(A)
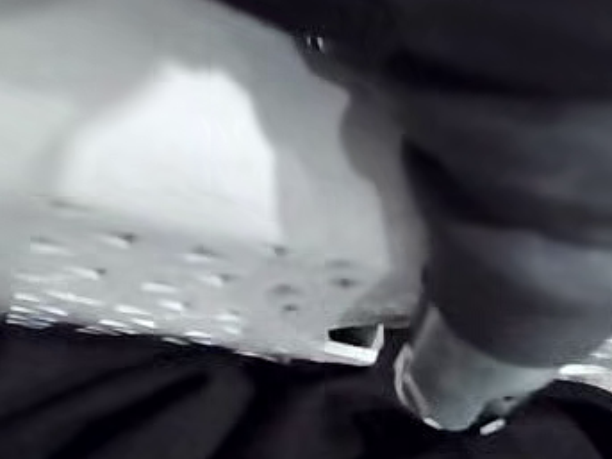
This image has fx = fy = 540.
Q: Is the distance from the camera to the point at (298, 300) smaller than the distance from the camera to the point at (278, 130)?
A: no
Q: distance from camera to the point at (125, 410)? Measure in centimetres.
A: Approximately 15.0cm.
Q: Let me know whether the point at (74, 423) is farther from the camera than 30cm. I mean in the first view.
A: no
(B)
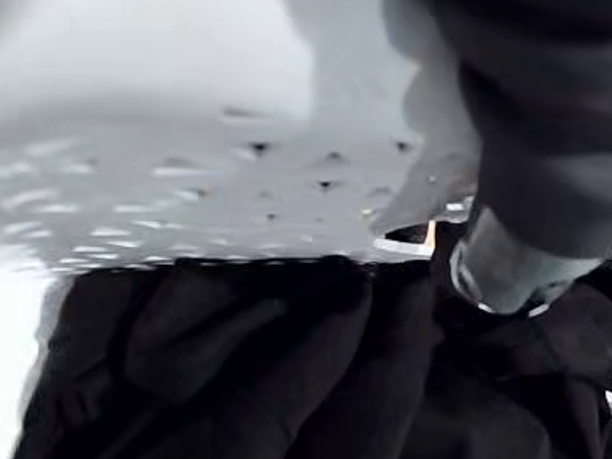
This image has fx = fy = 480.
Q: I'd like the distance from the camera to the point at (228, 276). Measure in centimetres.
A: That's 17.6cm.
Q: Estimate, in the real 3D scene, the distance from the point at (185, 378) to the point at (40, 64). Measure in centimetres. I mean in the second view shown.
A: About 11.5cm apart.
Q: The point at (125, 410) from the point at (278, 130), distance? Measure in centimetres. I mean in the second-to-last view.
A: It comes to 11.3cm.
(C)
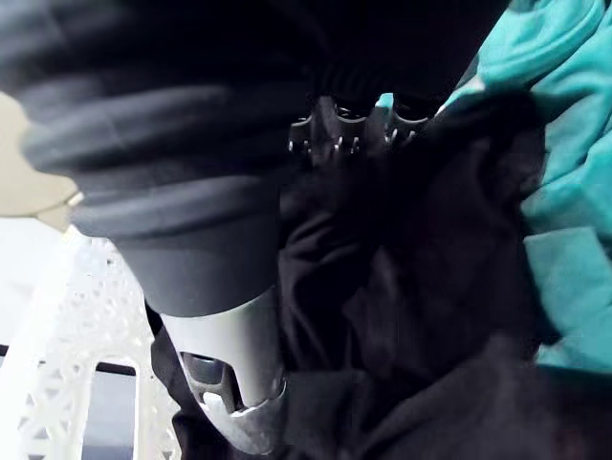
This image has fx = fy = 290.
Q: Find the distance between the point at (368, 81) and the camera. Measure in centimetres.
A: It's roughly 6.9cm from the lens.
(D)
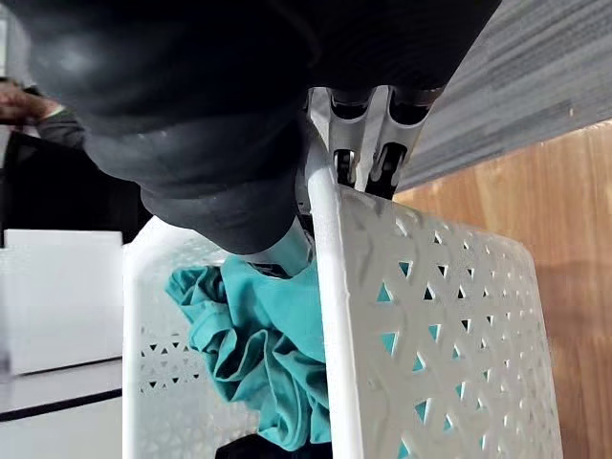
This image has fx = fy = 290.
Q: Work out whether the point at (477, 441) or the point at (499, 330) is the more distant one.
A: The point at (499, 330) is farther.
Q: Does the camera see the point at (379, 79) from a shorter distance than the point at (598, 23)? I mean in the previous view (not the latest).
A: yes
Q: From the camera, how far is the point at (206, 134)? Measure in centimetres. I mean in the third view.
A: It's 4.6cm away.
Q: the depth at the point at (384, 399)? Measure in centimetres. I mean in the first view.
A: Somewhere near 16.8cm.
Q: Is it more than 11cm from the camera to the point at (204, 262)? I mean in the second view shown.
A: yes
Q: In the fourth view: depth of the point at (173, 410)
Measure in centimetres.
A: Around 24.1cm.
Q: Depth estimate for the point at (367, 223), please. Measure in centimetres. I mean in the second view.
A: Its depth is about 13.7cm.
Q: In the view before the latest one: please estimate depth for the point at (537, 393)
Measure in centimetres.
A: I'd say 7.4cm.
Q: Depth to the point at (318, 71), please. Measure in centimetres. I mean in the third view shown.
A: Somewhere near 6.2cm.
